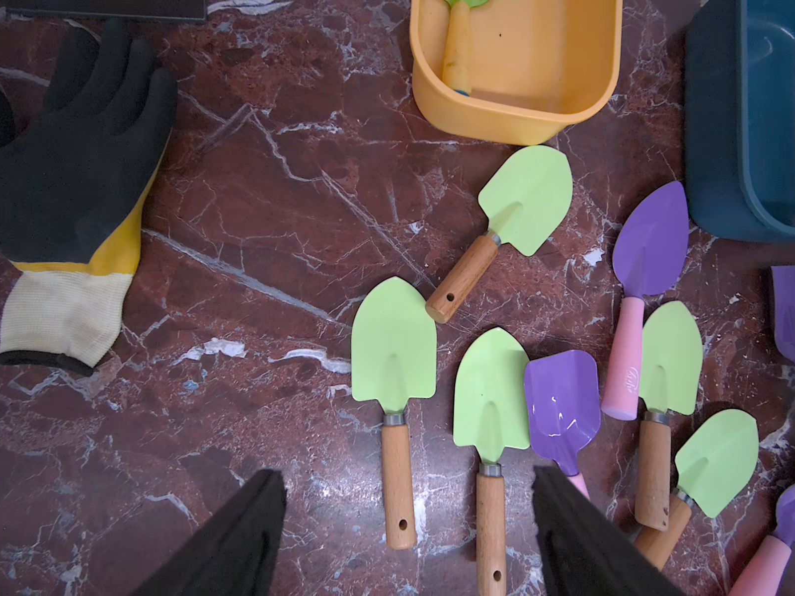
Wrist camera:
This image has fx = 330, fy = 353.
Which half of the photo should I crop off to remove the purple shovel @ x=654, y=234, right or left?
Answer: right
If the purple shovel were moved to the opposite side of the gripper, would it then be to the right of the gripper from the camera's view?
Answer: no
